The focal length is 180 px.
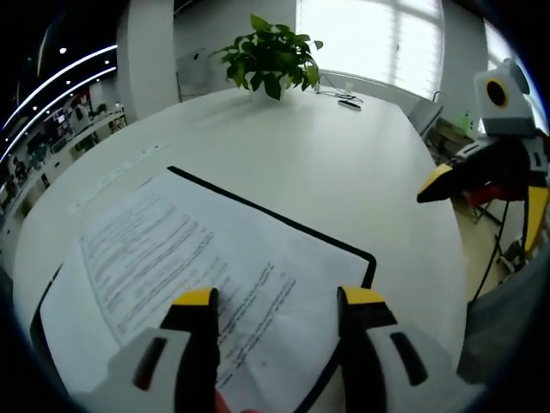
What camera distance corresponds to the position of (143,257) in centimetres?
13.2

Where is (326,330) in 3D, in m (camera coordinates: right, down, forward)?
(0.032, 0.081, 0.096)

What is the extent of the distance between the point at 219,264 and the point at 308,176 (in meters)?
0.164

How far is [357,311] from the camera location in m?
0.076

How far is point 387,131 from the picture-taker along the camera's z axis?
0.447 m

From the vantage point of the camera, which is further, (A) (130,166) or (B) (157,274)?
(A) (130,166)

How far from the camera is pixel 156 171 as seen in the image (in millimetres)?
257

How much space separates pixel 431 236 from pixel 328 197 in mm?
149

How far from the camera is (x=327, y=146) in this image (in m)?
0.320

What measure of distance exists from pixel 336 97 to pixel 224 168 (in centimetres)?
88.8

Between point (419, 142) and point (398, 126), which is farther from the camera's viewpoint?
point (398, 126)

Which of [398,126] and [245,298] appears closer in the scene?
[245,298]

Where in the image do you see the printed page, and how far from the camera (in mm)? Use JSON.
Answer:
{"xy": [180, 257], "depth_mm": 137}

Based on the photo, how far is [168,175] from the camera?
9.19 inches

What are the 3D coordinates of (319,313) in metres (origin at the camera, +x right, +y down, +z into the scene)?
(0.028, 0.072, 0.105)

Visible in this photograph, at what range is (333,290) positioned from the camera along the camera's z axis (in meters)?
0.117

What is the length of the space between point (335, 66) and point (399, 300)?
91.06 inches

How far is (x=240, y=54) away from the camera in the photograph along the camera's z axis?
479mm
